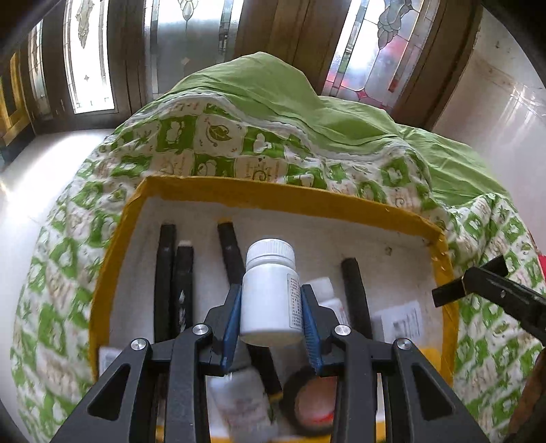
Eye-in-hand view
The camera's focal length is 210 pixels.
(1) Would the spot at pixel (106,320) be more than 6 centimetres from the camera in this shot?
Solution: yes
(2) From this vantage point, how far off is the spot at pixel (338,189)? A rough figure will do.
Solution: Roughly 23 centimetres.
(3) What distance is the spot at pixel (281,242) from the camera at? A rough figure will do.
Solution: About 12 centimetres from the camera.
